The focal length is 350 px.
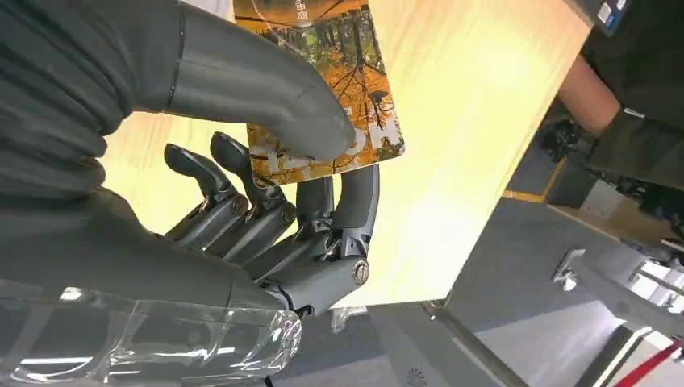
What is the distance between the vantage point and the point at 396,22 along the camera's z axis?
0.303 metres

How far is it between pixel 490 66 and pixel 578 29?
0.158 metres

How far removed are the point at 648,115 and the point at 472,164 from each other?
15.91 inches

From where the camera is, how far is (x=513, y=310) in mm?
2924

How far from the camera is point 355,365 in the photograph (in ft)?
6.400

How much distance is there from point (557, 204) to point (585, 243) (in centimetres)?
111.0

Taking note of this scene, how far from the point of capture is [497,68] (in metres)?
0.396

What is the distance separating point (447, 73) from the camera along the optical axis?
0.361 metres

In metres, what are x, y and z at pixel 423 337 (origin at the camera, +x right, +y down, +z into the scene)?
(0.312, 0.543, 1.336)

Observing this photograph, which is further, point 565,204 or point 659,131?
point 565,204

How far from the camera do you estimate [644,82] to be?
1.901 ft

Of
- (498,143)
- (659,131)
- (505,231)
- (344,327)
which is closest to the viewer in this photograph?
(498,143)

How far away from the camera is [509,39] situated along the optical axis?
1.264 ft

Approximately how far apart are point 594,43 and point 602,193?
2239mm

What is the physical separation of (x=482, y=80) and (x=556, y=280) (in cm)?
343.3

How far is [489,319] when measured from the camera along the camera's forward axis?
2.737 meters

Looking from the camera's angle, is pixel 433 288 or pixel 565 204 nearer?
pixel 433 288

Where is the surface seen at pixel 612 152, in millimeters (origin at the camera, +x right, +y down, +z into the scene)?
(511, -82, 653)

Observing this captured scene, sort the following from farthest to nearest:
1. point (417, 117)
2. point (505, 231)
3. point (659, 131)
point (505, 231), point (659, 131), point (417, 117)

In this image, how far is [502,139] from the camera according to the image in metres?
0.459

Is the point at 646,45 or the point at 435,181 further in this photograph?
the point at 646,45

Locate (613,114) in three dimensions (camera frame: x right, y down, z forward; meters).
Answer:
(0.503, -0.151, 0.642)

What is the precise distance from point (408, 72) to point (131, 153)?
0.804ft
